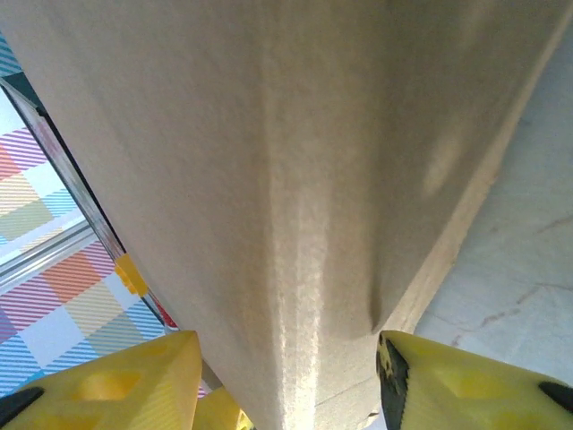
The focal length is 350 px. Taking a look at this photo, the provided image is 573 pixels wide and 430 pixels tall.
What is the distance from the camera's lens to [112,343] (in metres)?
0.722

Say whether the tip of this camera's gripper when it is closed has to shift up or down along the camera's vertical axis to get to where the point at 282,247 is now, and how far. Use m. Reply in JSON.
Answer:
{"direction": "up", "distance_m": 0.029}

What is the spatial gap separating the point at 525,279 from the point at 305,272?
0.200 ft

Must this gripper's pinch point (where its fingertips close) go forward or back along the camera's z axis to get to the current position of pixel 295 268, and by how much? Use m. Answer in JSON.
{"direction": "back", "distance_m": 0.025}

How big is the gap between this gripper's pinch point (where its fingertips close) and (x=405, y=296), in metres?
0.038

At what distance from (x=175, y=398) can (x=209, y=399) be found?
0.158 m

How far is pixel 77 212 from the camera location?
74.1cm

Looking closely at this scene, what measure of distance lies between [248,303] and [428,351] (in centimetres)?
4.3

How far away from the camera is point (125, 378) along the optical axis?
7.1 centimetres

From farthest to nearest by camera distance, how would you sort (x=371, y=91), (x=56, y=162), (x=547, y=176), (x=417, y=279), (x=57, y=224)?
(x=57, y=224)
(x=56, y=162)
(x=417, y=279)
(x=547, y=176)
(x=371, y=91)

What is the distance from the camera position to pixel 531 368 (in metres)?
0.104

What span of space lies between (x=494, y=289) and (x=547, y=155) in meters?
0.043

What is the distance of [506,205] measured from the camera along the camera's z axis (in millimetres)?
82

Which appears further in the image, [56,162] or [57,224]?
[57,224]

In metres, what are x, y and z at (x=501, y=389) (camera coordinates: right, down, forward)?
(0.040, 0.032, 0.064)

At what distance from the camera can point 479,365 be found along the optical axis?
0.071 meters

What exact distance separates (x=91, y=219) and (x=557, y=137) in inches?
19.69

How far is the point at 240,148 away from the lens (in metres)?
0.056

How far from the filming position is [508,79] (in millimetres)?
63

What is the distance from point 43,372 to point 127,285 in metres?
0.515

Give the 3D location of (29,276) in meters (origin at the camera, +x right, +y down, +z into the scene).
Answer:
(-0.535, 0.127, 0.735)

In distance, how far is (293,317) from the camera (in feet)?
0.254

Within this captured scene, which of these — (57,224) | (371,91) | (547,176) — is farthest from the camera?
(57,224)

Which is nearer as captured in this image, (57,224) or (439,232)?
(439,232)

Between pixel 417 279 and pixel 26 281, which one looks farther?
pixel 26 281

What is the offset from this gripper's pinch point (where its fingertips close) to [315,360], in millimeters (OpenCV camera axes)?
(8, 4, 2)

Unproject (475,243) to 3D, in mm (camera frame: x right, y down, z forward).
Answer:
(52, 7, 94)
